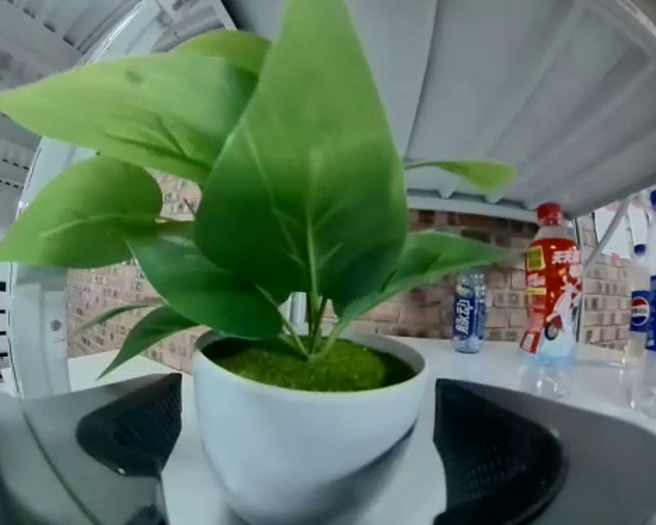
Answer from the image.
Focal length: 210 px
Query: I want to know how far pixel (x=433, y=361) is from the camera.
(a) 313.7 centimeters
(b) 74.9 centimeters
(c) 36.6 centimeters
(d) 153.3 centimeters
Result: c
Query: Distance between pixel (x=192, y=209) and pixel (x=436, y=306) please
(a) 435.4 centimeters
(b) 96.8 centimeters
(c) 205.3 centimeters
Result: b
Query: Report the depth value at pixel (x=135, y=281).
(a) 77.5 centimeters
(b) 158.4 centimeters
Result: a
Query: Is pixel (x=192, y=209) or pixel (x=438, y=198) the nearer one?
(a) pixel (x=192, y=209)
(b) pixel (x=438, y=198)
Result: b
Query: Relative to the camera, is pixel (x=456, y=316) farther off than pixel (x=436, y=306)?
(a) Yes
(b) No
Result: b
Query: Work out how far pixel (x=436, y=371) is from the camera's viewpoint.
(a) 31.2 centimeters
(b) 18.4 centimeters
(c) 10.8 centimeters
Result: a
Query: Distance from pixel (x=433, y=361) to pixel (x=436, y=371)?
(a) 3.2 centimeters
(b) 1.7 centimeters
(c) 0.9 centimeters
(d) 5.9 centimeters
Result: d
